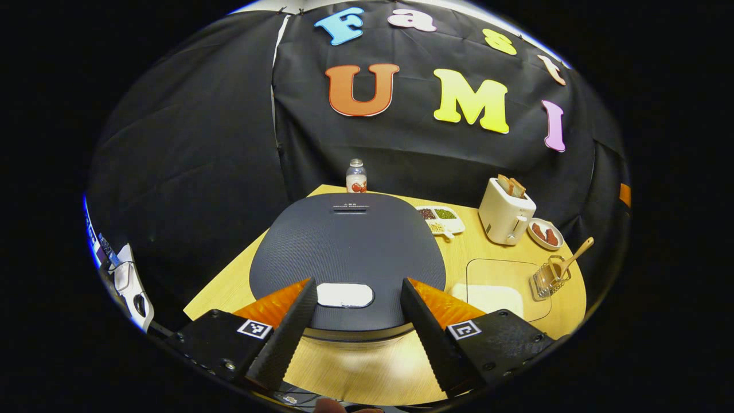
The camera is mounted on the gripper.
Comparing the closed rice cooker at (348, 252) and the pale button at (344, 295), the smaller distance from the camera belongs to the pale button.
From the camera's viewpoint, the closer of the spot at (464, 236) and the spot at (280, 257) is the spot at (280, 257).
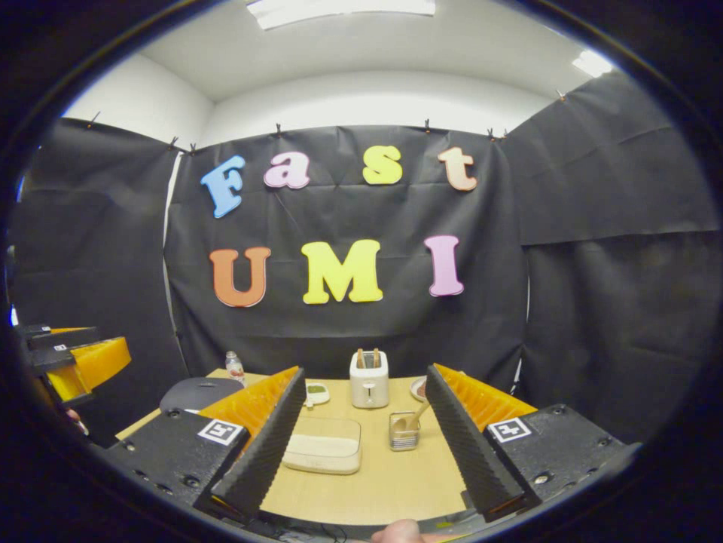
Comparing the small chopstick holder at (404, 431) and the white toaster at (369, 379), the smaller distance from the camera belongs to the small chopstick holder.
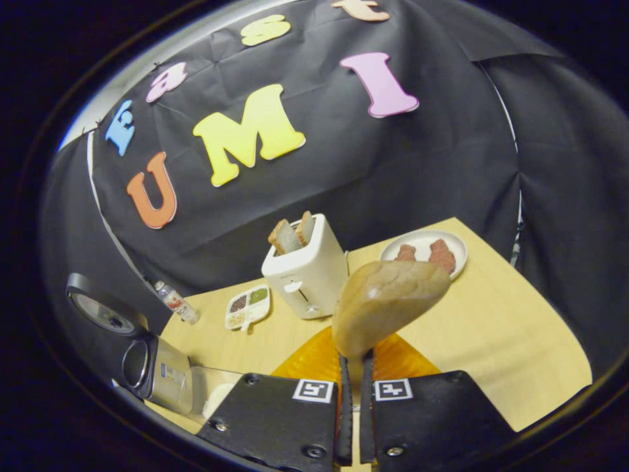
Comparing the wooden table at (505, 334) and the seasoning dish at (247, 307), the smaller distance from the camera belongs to the wooden table.
